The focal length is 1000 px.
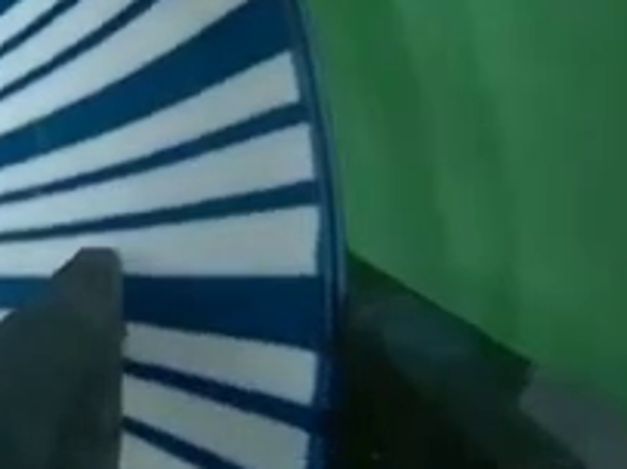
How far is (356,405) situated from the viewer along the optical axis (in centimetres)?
8.8

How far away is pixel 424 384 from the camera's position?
7.7 cm

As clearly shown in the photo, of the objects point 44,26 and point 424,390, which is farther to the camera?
point 44,26

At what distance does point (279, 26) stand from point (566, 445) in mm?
51

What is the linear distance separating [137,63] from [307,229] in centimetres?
2.7

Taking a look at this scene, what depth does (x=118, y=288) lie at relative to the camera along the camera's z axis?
94 millimetres

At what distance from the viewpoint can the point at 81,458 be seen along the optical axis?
0.075m

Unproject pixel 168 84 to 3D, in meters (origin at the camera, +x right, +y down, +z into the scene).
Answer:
(-0.016, -0.016, 0.107)

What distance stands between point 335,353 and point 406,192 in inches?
0.91

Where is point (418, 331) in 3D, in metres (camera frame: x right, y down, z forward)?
(0.008, 0.008, 0.086)

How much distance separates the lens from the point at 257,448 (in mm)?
103

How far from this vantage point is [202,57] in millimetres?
106

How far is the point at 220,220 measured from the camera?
0.105 m

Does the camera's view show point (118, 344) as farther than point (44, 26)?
No

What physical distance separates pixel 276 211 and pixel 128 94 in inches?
0.87

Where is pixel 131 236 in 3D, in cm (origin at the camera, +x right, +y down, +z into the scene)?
(-2.0, 0.0, 10.9)

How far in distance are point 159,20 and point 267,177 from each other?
0.022m

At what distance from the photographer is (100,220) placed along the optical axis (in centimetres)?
11.0

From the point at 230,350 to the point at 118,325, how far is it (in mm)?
17

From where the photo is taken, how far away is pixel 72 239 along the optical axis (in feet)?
0.368
